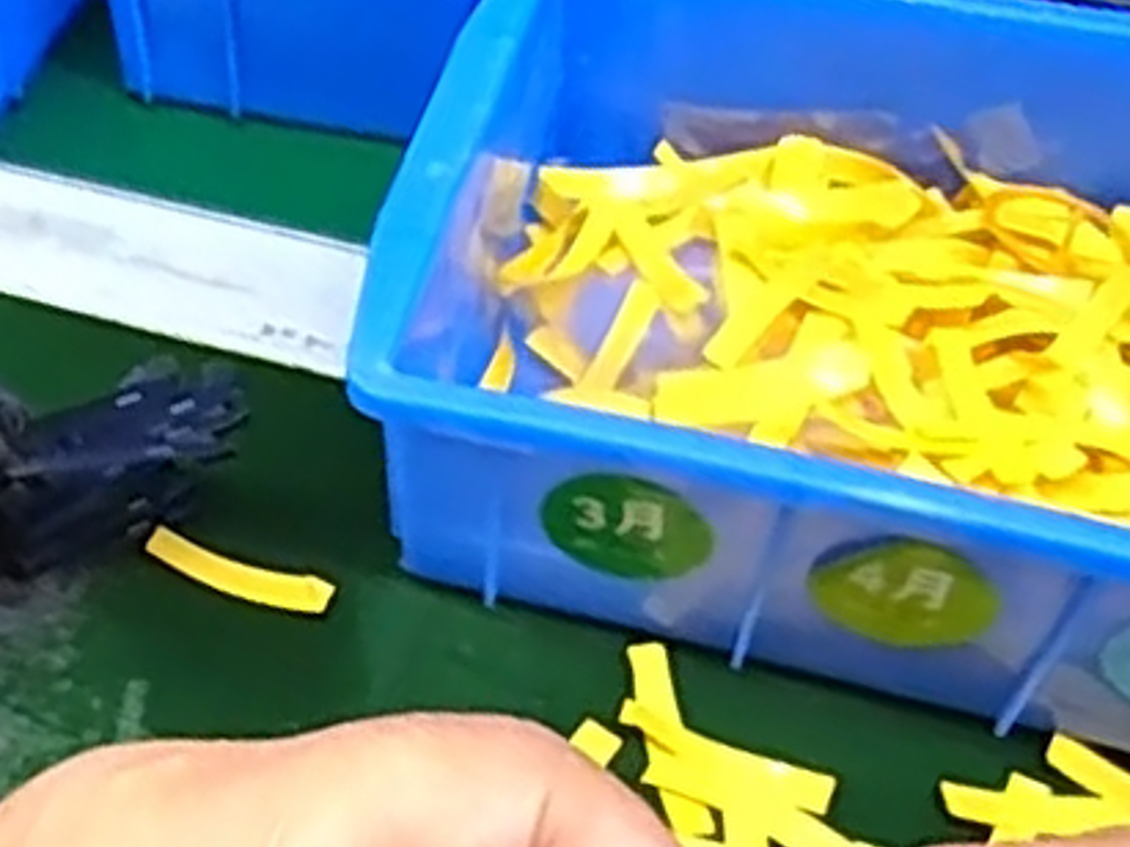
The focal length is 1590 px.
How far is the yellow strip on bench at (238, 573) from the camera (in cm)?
30.7
